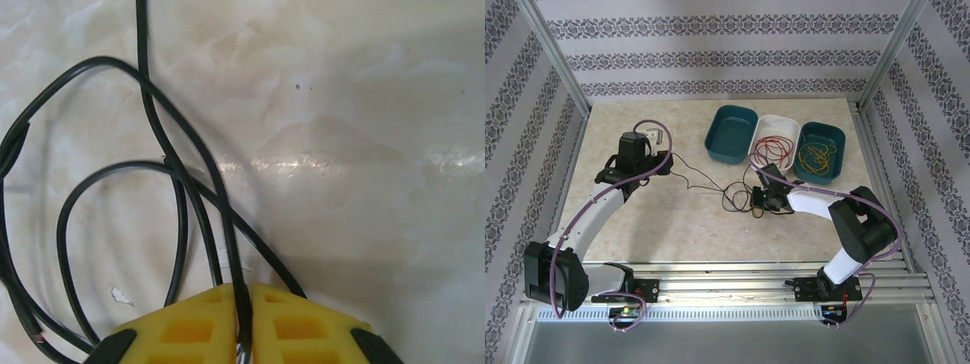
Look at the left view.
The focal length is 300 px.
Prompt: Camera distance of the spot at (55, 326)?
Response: 13.3 cm

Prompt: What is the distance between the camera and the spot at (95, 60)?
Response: 10.9 cm

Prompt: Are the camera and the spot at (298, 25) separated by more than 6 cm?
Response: yes

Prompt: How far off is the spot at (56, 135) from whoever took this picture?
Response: 12.4 cm

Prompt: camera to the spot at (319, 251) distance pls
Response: 8.8 cm

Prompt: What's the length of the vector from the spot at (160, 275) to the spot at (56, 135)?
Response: 7.3 cm

